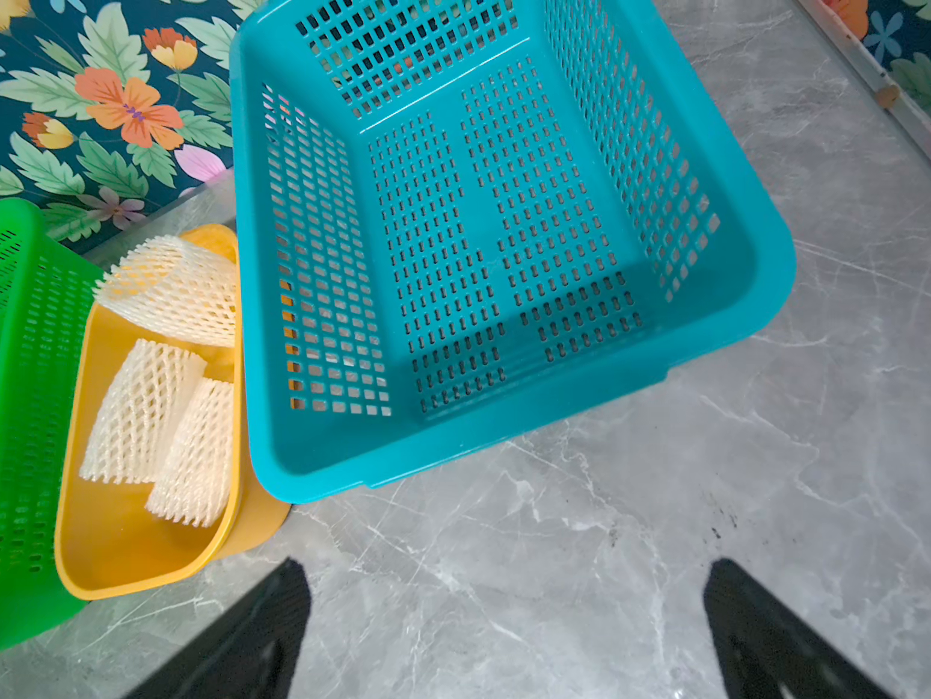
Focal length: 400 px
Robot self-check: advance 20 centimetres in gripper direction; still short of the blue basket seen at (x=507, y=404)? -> No.
